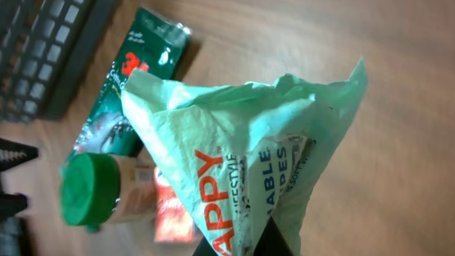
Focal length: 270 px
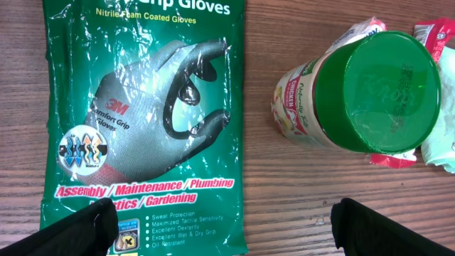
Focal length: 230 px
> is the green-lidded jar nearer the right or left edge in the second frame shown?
Right
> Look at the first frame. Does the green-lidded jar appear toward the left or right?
Left
